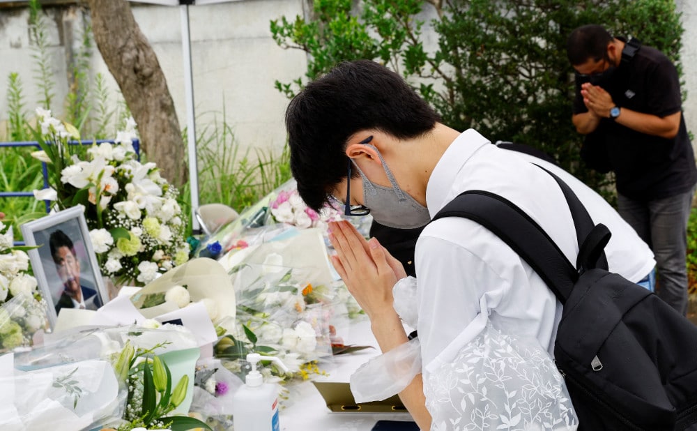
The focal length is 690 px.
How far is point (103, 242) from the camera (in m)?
1.99
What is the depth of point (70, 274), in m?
1.77
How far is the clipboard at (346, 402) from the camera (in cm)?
159.5
